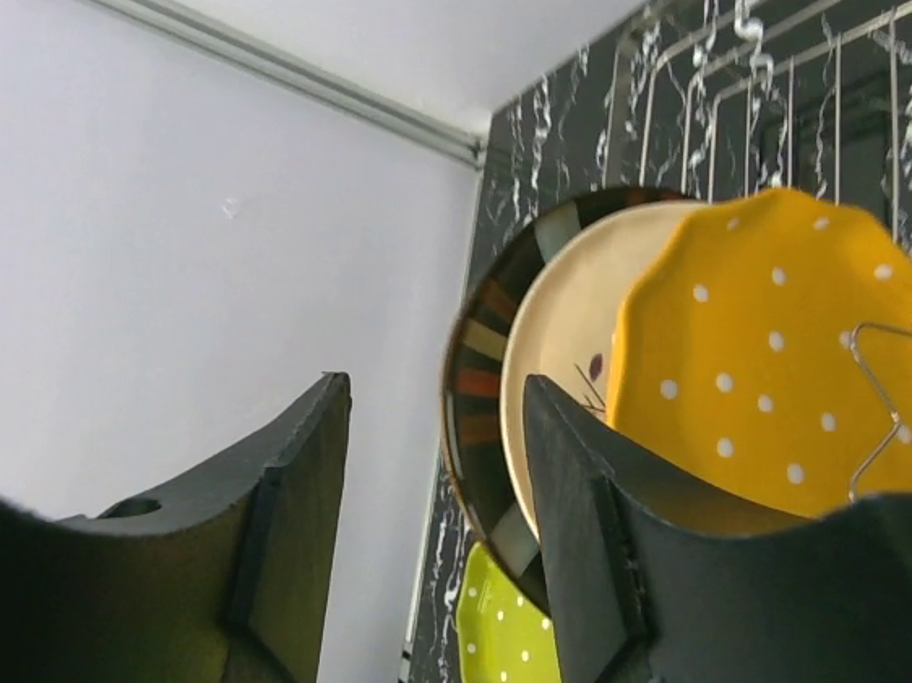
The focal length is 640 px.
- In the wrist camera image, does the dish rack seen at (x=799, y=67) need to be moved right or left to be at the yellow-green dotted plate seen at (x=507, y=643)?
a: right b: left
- b
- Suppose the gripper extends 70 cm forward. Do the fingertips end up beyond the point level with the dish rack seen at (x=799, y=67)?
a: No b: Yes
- b
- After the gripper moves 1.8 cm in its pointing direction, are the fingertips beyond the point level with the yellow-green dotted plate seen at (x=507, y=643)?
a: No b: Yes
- a
